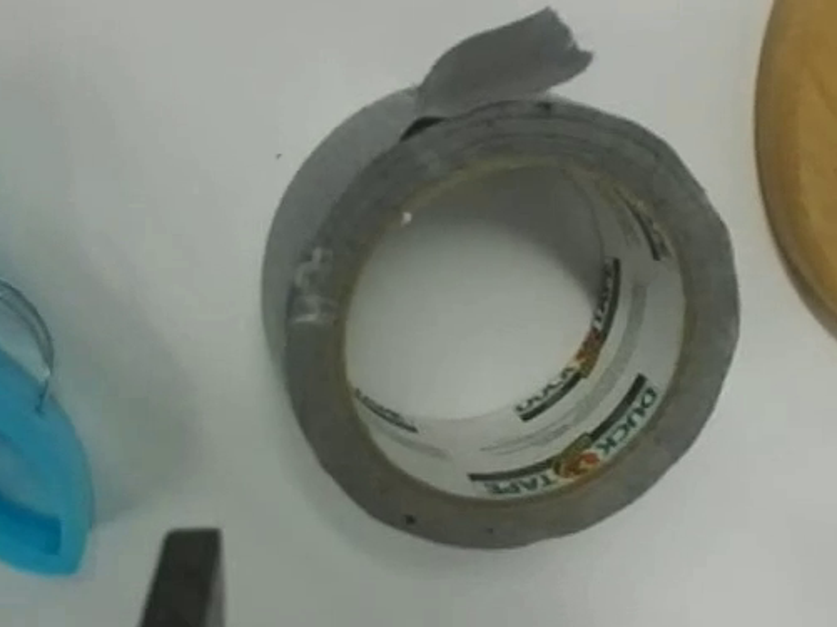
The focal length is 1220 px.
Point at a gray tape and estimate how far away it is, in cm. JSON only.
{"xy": [480, 121], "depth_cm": 24.2}
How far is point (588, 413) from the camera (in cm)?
30.5
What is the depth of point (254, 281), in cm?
30.5
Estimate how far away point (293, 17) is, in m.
0.283
